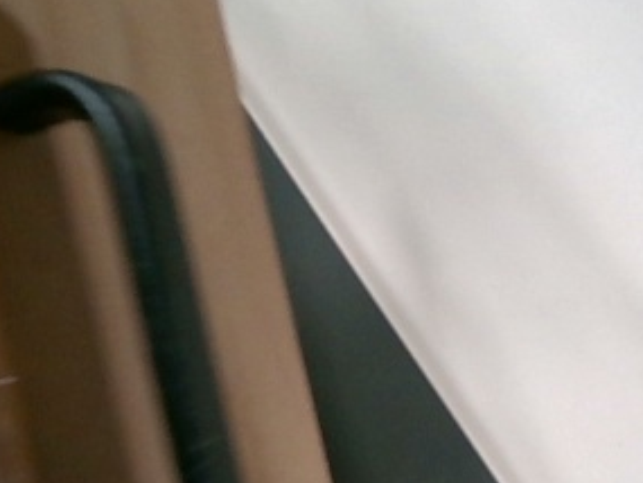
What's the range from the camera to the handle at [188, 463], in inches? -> 7.1 inches
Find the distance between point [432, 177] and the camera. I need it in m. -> 0.422 meters
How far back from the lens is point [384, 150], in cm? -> 43.3 centimeters
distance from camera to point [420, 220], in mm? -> 424 millimeters
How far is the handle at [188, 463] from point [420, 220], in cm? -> 26.2 centimeters
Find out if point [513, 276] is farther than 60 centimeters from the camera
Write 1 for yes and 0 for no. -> 0
